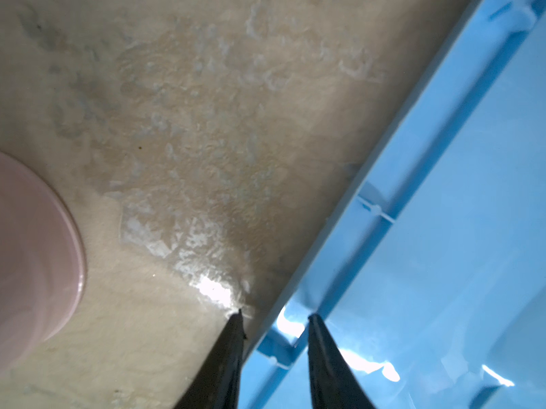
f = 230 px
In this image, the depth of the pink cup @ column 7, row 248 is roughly 7.6 centimeters.
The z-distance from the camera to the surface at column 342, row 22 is 8.0 centimeters.
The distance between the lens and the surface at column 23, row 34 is 8.5 centimeters.
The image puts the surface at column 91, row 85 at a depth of 8.8 centimeters.
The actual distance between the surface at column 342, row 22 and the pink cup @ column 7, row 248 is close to 13.5 centimeters.
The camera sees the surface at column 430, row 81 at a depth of 7.9 centimeters.
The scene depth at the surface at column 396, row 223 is 9.1 centimeters.
